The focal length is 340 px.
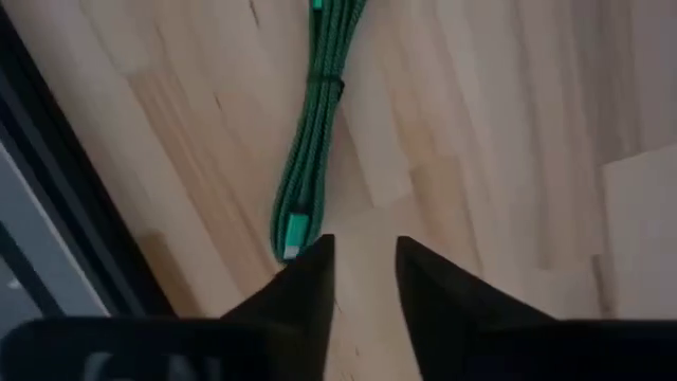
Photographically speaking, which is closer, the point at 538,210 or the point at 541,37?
the point at 541,37

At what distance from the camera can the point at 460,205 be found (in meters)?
0.179

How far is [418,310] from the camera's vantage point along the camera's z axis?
0.086m

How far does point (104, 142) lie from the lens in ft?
0.556

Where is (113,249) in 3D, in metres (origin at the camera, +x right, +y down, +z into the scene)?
(-0.116, 0.028, 0.174)

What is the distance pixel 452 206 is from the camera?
7.05 inches

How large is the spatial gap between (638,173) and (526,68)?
83mm

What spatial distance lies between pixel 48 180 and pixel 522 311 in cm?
20.0

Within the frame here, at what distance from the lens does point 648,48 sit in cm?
15.8

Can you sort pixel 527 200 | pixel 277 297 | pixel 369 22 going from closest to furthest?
pixel 277 297
pixel 369 22
pixel 527 200

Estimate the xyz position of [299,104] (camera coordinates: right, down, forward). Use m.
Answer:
(-0.020, -0.043, 0.165)

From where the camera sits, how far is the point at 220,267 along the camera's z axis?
0.188 metres

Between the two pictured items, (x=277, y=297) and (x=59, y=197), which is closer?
(x=277, y=297)

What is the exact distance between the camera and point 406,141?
17.0 cm

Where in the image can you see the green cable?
[308, 159]

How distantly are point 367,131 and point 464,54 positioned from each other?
0.188 ft

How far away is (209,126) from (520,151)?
6.11 inches

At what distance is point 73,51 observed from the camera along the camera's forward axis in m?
0.158
